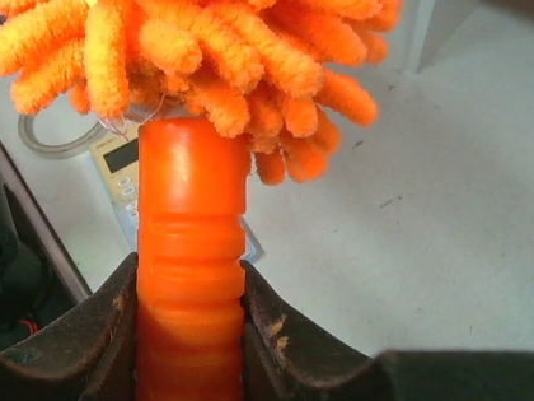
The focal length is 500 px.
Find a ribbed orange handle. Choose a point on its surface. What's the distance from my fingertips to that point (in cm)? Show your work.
Where the fingertips would meet: pixel (192, 268), depth ≈ 14.9 cm
Ribbed orange handle: pixel (195, 171), depth ≈ 10.1 cm
Forward = object depth − fingertip depth = 10.1 − 14.9 = -4.8 cm
Right of the fingertips ≈ 0.1 cm
Down from the fingertips ≈ -2.5 cm
Distance = √(forward² + right² + down²) = √((-4.8)² + 0.1² + (-2.5)²) = 5.4 cm
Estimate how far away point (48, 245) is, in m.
0.407
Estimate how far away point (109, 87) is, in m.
0.082
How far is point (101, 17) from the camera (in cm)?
8.4
